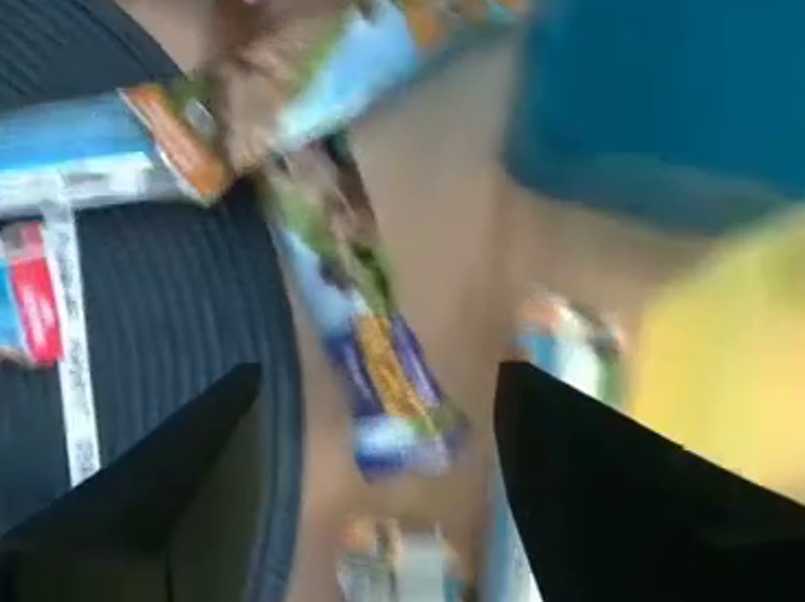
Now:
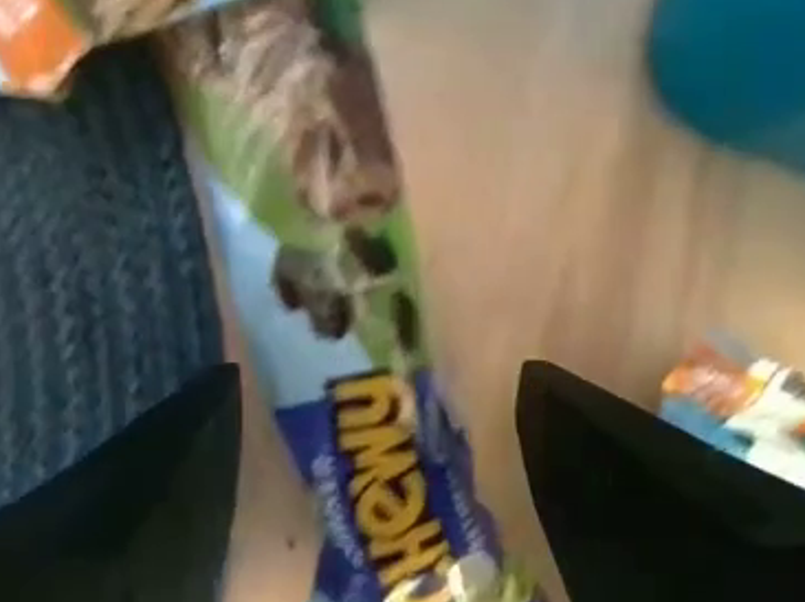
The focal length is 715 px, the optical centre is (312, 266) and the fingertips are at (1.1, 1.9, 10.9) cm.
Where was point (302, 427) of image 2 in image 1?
[337, 348]
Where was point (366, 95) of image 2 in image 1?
[356, 184]
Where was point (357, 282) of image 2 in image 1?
[358, 269]
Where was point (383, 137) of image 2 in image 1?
[366, 203]
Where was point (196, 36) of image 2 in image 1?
[277, 174]
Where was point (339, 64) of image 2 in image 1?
[341, 170]
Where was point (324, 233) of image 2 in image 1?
[341, 247]
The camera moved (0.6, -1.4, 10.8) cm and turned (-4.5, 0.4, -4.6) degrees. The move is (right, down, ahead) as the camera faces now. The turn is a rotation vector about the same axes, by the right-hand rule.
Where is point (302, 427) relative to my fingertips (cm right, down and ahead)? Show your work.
Same point in image 1: (337, 348)
Lens distortion: small
Corrected for the turn = (337, 348) rotated by (4.5, -0.4, 4.6) degrees = (328, 293)
Parallax in y = 293 - 427 = -134 px
Pixels from centre = 293 - 266 = 27 px
Depth = (focal length * move down - pixels from centre * move ahead) / parallax = (715 * (-1.4) - 27 * 10.8) / (-134) = (-1001 - 291.6) / (-134) = -1292.6 / (-134) = 9.6 cm
Right of the camera = (x - centre x) * depth / focal length = (302 - 312) * 9.6 / 715 = -0.1 cm
Down from the camera = (y - centre y) * depth / focal length = (427 - 266) * 9.6 / 715 = 2.2 cm
From the fingertips = (right, down, depth) - fingertips = (-0.1, 2.2, 9.6) - (1.1, 1.9, 10.9) = (-1.2, 0.3, -1.3) cm
Would closing now pinch that exact spot? yes
